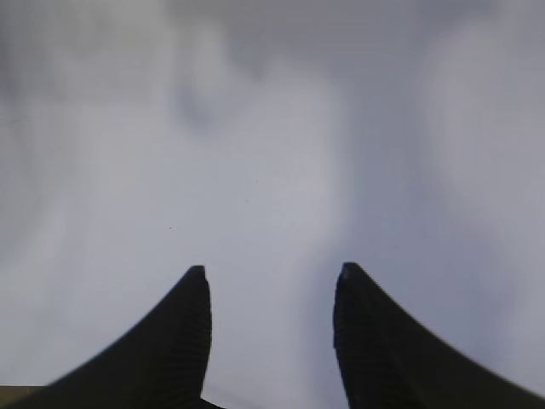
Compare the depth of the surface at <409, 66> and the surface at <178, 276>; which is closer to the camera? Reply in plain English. The surface at <409, 66>, by the look of it.
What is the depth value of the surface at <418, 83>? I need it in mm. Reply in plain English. It's 235 millimeters away.
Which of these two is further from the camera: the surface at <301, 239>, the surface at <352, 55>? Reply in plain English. The surface at <301, 239>, by depth.
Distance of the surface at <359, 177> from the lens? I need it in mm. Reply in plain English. I'd estimate 256 millimeters.
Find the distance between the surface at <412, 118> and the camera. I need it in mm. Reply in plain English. I'd say 241 millimeters.
